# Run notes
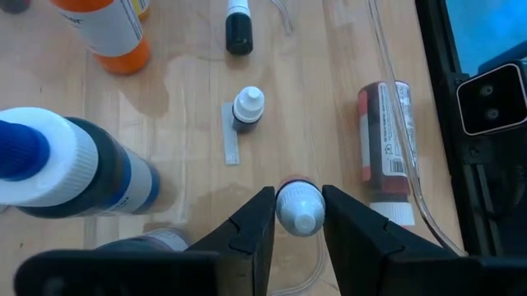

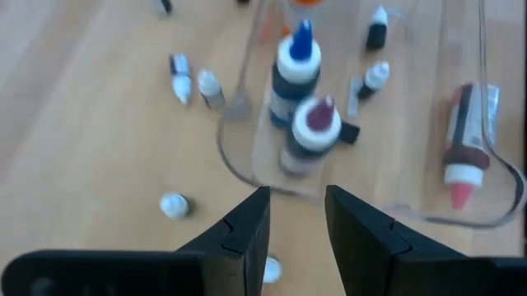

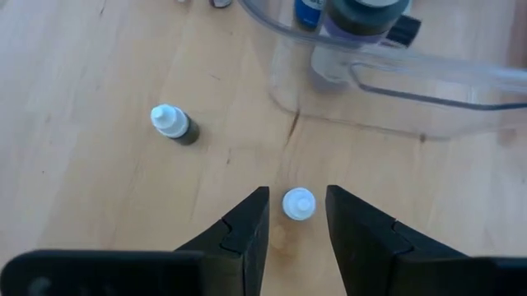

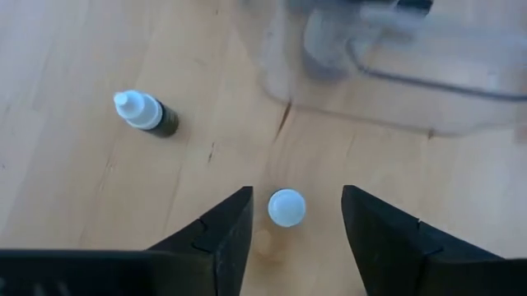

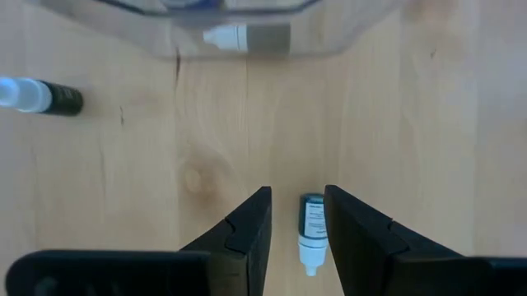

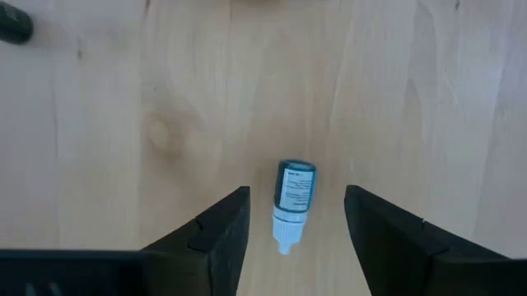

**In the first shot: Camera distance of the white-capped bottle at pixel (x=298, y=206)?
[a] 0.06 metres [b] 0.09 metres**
[b] 0.09 metres

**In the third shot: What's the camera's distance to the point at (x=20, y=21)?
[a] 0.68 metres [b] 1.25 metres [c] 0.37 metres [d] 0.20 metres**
[d] 0.20 metres

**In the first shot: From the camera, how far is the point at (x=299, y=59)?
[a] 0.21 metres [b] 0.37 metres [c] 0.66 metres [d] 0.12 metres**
[a] 0.21 metres

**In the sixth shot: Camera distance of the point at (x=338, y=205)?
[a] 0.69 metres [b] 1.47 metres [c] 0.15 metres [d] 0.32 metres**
[c] 0.15 metres

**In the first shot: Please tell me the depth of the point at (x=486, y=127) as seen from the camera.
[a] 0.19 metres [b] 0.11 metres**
[a] 0.19 metres

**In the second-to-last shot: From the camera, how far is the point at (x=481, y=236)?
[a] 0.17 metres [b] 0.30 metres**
[a] 0.17 metres

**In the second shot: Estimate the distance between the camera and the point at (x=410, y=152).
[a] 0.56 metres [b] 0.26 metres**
[b] 0.26 metres

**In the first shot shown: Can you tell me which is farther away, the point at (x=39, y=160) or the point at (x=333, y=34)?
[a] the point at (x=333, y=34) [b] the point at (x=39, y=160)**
[a] the point at (x=333, y=34)

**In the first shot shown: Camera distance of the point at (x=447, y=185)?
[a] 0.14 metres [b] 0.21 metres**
[b] 0.21 metres

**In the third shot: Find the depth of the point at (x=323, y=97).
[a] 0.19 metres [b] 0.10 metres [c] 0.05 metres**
[a] 0.19 metres

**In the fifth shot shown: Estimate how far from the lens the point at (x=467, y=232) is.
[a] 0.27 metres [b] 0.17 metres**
[b] 0.17 metres

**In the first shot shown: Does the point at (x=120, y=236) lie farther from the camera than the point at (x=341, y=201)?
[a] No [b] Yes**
[b] Yes

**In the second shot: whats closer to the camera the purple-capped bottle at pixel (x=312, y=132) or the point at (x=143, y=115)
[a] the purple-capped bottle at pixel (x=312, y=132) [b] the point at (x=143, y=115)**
[a] the purple-capped bottle at pixel (x=312, y=132)

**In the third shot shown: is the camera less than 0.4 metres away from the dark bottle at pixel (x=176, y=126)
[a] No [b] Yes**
[b] Yes

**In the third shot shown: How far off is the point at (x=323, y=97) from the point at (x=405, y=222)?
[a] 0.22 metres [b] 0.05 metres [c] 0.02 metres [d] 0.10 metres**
[d] 0.10 metres

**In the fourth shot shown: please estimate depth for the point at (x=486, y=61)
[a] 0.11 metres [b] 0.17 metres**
[b] 0.17 metres

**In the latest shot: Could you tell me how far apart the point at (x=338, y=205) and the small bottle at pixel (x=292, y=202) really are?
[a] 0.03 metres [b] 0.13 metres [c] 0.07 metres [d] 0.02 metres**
[a] 0.03 metres

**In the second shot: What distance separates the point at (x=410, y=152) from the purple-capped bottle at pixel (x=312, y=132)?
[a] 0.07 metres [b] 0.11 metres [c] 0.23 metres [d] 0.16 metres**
[d] 0.16 metres

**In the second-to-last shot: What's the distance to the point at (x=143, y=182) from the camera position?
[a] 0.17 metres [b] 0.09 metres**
[a] 0.17 metres

